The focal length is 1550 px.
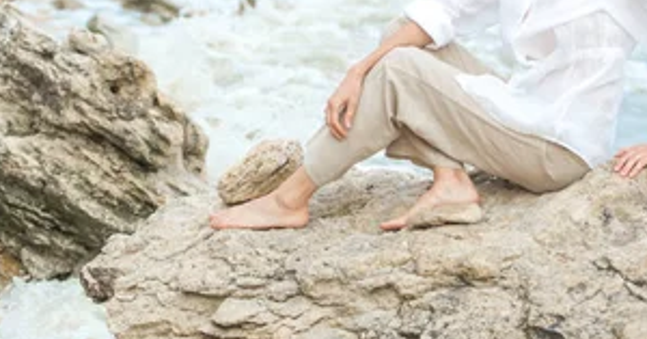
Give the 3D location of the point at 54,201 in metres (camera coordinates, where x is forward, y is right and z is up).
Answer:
(6.73, -1.16, -0.14)

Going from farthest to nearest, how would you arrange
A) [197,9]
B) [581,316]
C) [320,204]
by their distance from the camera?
[197,9] > [320,204] > [581,316]

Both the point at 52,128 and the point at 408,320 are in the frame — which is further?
the point at 52,128

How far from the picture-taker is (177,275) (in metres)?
5.13

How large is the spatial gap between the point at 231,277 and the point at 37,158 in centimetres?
199

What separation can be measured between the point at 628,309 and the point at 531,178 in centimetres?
82

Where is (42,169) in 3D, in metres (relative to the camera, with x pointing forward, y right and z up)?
(6.72, -1.21, 0.00)

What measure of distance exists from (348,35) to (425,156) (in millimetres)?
6138

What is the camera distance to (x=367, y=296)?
4799mm

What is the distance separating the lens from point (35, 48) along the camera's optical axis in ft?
22.4

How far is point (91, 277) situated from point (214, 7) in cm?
661

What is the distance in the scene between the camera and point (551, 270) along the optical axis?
15.2ft

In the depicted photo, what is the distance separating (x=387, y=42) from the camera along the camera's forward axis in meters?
5.32

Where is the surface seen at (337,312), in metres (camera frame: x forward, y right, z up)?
(4.81, 0.04, -0.44)

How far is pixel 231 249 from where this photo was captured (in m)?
5.12

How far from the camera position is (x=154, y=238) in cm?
539

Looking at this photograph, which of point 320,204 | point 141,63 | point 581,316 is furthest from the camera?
point 141,63

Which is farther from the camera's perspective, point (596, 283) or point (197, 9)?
point (197, 9)

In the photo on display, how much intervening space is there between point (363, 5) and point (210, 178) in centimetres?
435

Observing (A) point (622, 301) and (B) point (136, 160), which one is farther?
(B) point (136, 160)

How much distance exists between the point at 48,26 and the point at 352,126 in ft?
19.4

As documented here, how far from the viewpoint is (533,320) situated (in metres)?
4.47

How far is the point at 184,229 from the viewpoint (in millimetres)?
5383
